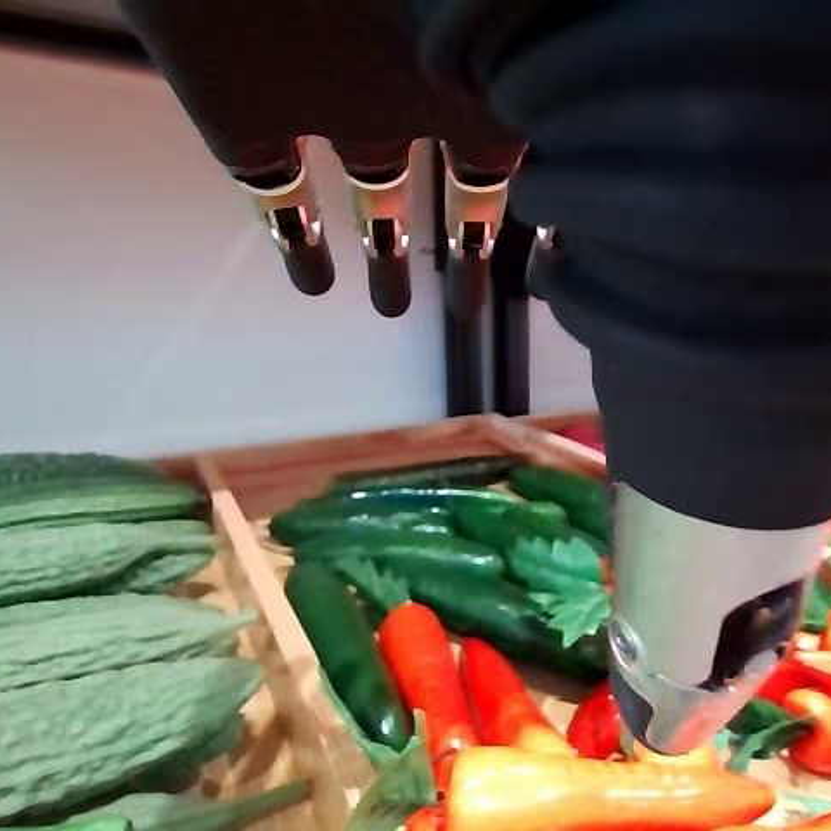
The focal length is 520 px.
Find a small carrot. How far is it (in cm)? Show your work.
Location: (416, 650)
Edge pixels: (408, 702), (457, 681)
Apparent span = sqrt((457 - 408)^2 + (702 - 681)^2) = 53 px
Actual span ≈ 3.0 cm
Depth = focal length * actual span / apparent span = 520 * 3.0 / 53 = 29.4 cm
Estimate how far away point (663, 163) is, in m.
0.05
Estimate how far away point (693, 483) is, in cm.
7.8
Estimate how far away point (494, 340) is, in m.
0.73
